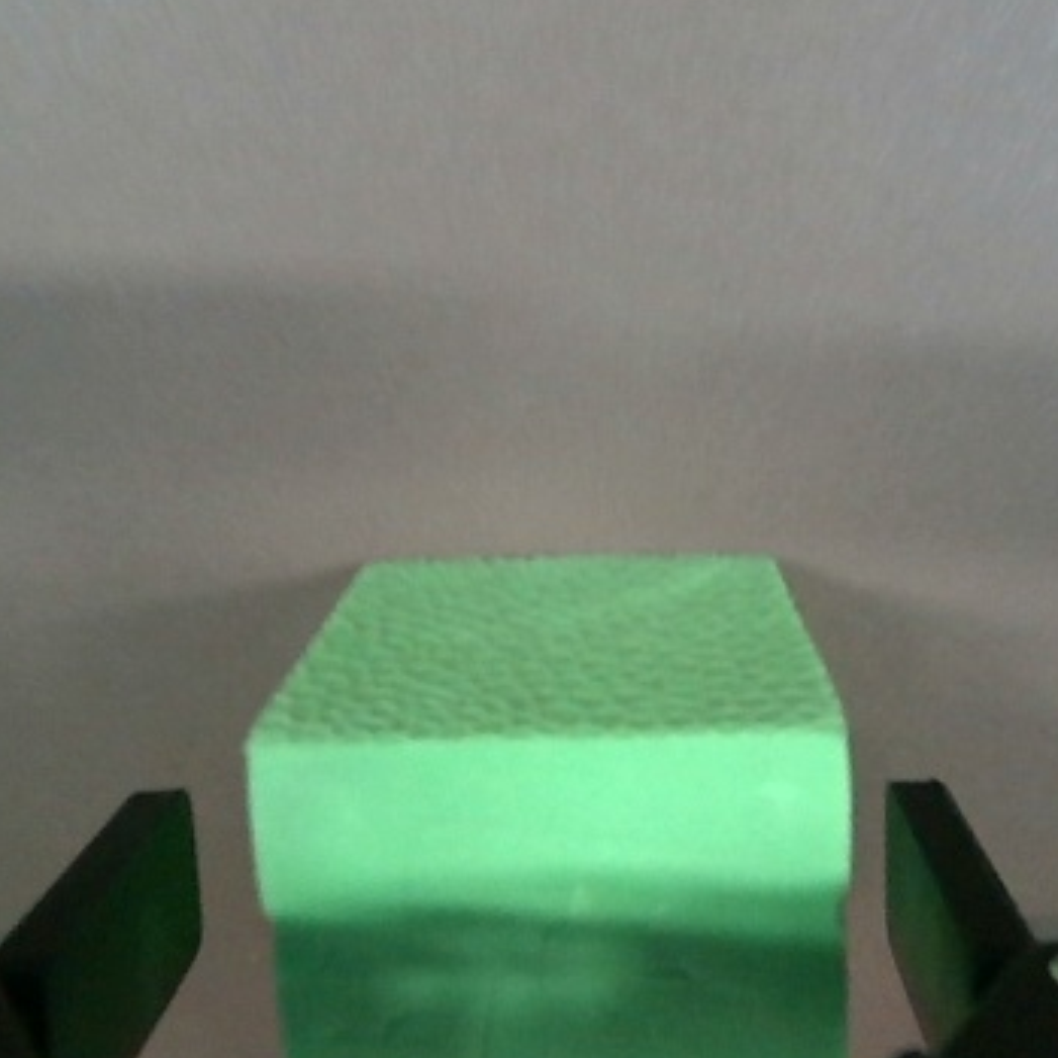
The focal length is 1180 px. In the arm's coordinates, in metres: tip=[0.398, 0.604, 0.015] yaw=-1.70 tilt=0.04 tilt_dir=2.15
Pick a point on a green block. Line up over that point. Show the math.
Green block: pixel (550, 807)
Spot straight below the gripper: (545, 801)
Gap right in the picture ~ 0.005 m
Gap up in the picture ~ 0.025 m
Picture right, in the arm's axes = (cos(yaw), sin(yaw)) = (cos(-1.70), sin(-1.70)) = (-0.129, -0.992)
Picture up, in the arm's axes = (-sin(yaw), cos(yaw)) = (0.992, -0.129)
Move = gap right * picture right + gap up * picture up = 0.005 * (-0.129, -0.992) + 0.025 * (0.992, -0.129) = (0.024, -0.008) m
Goal = tip + move = (0.398, 0.604) + (0.024, -0.008) = (0.422, 0.596) m
Distance to move = sqrt(0.024**2 + (-0.008)**2) = 0.025 m
Lined up to begin with (within 0.02 m)? 0.025 >= 0.02, so no
